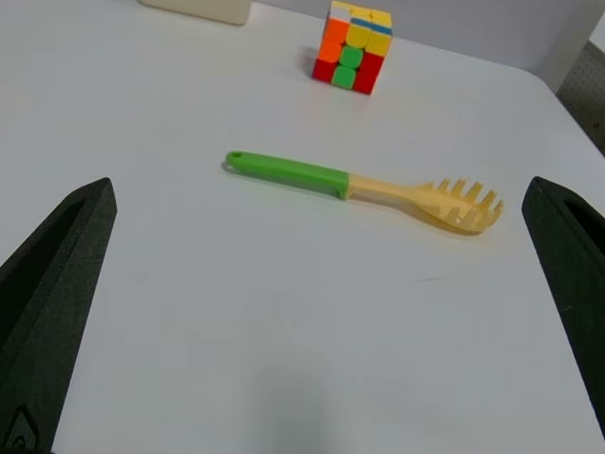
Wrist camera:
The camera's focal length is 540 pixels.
Determine the physical width of the puzzle cube at (356, 35). I need it in cm. Tell me briefly. It measures about 5.5 cm.
